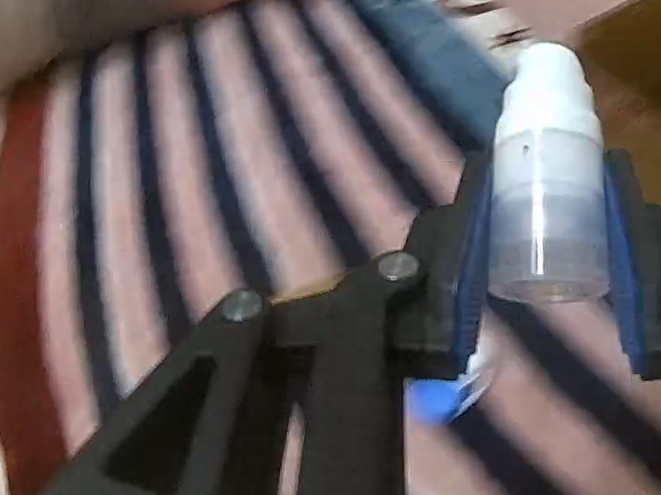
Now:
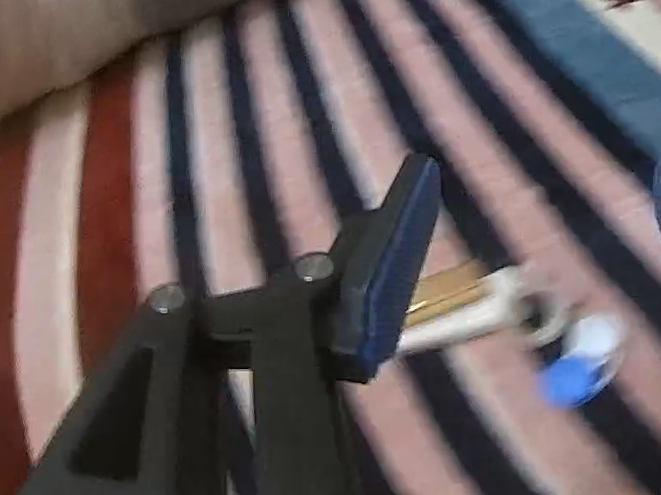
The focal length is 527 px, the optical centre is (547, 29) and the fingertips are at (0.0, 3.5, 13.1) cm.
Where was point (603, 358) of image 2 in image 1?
[472, 376]
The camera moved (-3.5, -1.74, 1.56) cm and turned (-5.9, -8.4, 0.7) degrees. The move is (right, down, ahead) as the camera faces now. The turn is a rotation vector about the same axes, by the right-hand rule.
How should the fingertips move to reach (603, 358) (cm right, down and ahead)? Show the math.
Match in image 1: (472, 376)
Lens distortion: too large to triangulate
Estimated depth ≈ 25.6 cm
Right of the camera ≈ 3.2 cm
Down from the camera ≈ 18.7 cm
Offset = (right, down, depth) − fingertips = (3.2, 18.7, 25.6) − (0.0, 3.5, 13.1) = (3.2, 15.2, 12.5) cm
Is that point where the fingertips would close? no
